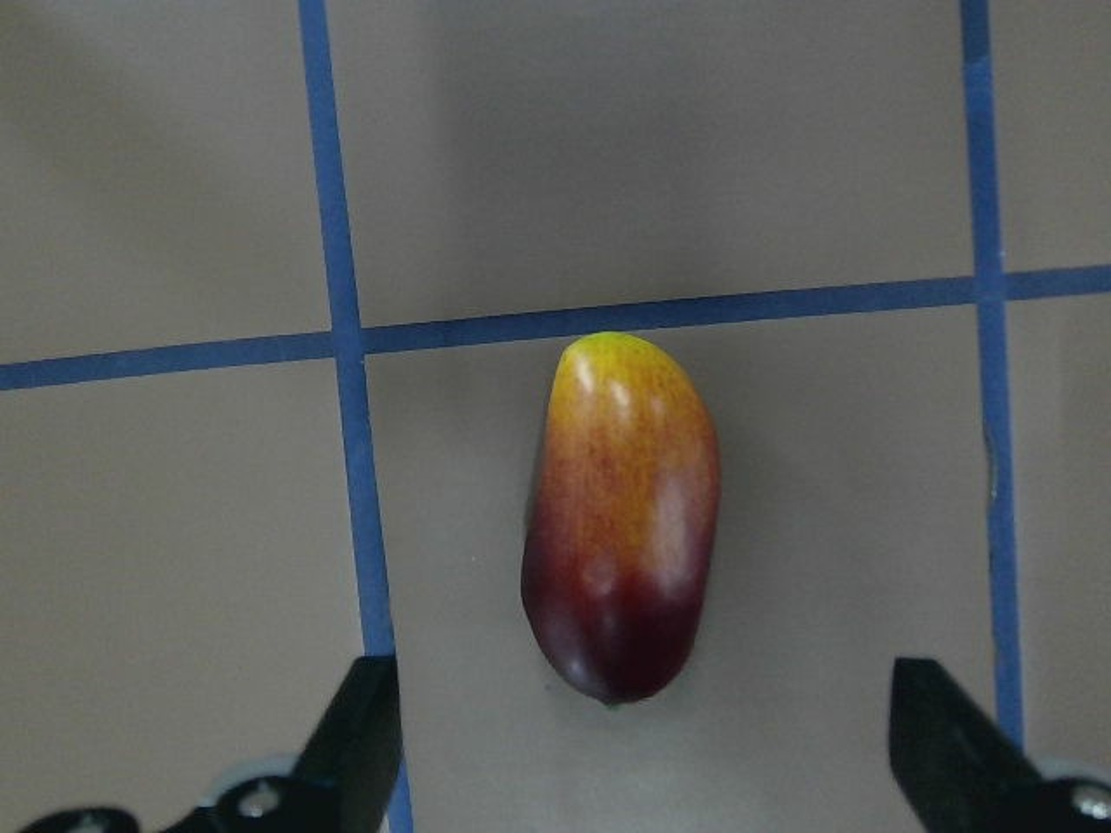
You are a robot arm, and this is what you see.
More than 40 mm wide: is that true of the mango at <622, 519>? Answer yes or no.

Yes.

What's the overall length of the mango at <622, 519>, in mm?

Around 112 mm.

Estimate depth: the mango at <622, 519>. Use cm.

Around 24.2 cm.

